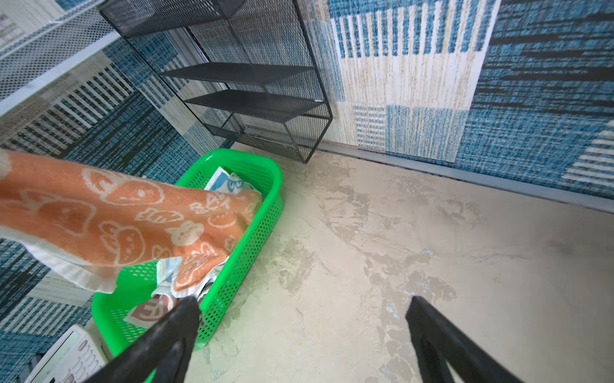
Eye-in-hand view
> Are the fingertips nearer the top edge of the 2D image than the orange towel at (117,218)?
No.
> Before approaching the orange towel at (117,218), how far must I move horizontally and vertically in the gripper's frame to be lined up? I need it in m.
Move the gripper 0.224 m to the left and 0.061 m down.
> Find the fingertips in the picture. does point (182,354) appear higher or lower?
Point (182,354) is lower in the picture.
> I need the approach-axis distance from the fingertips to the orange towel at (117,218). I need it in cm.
Around 16.0 cm forward.
